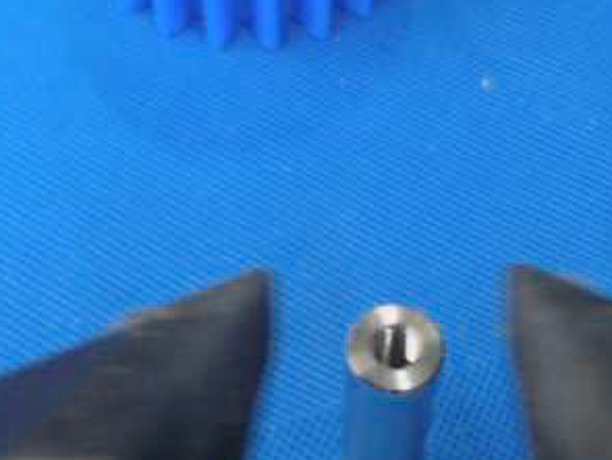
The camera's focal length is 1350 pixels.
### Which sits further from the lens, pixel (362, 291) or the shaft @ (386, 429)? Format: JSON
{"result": "pixel (362, 291)"}

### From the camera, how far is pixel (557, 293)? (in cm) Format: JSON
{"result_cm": 13.5}

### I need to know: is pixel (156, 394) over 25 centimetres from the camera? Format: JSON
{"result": false}

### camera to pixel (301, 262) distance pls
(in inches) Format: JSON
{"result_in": 8.8}

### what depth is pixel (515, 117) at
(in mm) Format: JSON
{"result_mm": 241}

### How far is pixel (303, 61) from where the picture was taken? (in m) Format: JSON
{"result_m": 0.247}

